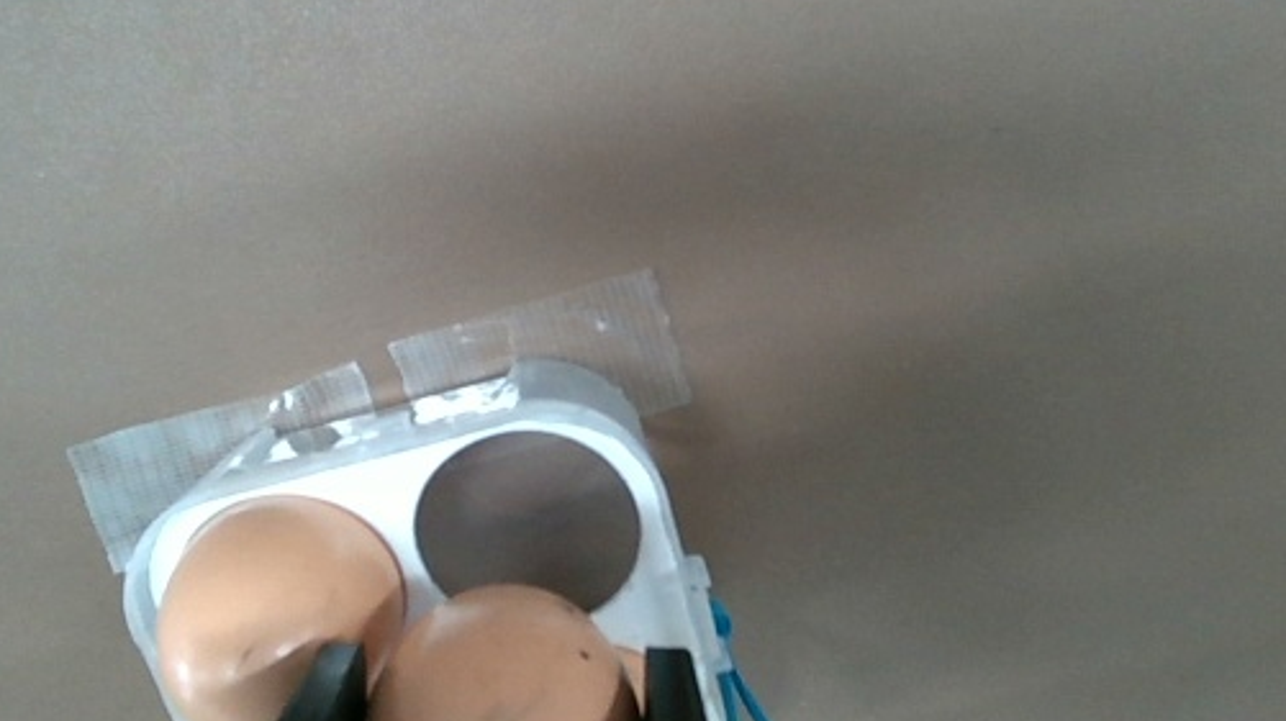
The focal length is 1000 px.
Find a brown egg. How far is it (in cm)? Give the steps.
Pixel: (286, 573)
Edges: (160, 669), (385, 545)
Apparent size = √((385 − 160)² + (669 − 545)²) = 257 px
True size ≈ 4.0 cm
Distance = focal length × true size ÷ apparent size = 1000 × 4.0 ÷ 257 = 15.6 cm
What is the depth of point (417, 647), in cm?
14.4
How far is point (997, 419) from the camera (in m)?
0.209
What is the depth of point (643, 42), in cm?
18.9
